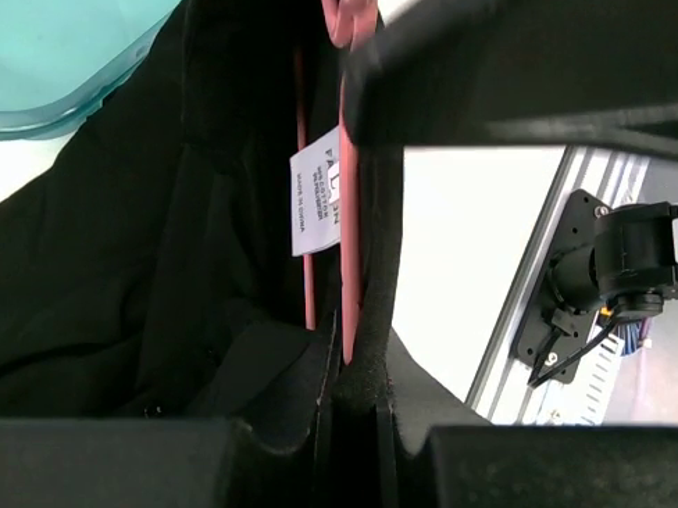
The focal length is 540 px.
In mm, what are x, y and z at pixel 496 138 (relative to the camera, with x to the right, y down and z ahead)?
(18, -13, 62)

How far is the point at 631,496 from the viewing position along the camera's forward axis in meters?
0.031

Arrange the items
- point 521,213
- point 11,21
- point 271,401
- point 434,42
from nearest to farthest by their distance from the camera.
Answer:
point 434,42, point 271,401, point 11,21, point 521,213

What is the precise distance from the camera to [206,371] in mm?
400

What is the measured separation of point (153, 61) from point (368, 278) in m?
0.384

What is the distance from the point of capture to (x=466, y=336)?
0.502 m

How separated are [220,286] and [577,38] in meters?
0.376

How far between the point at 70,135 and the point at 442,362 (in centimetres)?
37.4

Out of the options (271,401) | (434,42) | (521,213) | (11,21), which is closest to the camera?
(434,42)

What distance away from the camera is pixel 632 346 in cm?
54.5

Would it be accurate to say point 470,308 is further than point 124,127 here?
Yes

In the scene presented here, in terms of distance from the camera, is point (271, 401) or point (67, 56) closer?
point (271, 401)

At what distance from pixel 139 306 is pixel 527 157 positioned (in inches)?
16.06

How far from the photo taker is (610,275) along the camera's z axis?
1.404ft

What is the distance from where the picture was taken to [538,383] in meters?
0.505

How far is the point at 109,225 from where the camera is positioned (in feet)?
1.382

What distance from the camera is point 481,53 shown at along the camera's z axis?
5.1 cm

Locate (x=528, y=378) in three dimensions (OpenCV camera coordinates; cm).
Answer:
(18.1, 11.9, 50.7)

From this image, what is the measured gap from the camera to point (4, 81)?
453mm

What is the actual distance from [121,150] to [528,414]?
0.423 metres

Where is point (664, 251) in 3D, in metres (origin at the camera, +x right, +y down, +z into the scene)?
(0.249, -0.002, 0.398)

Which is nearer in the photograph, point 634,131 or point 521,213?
point 634,131

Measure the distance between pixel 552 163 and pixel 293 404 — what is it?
1.825 feet
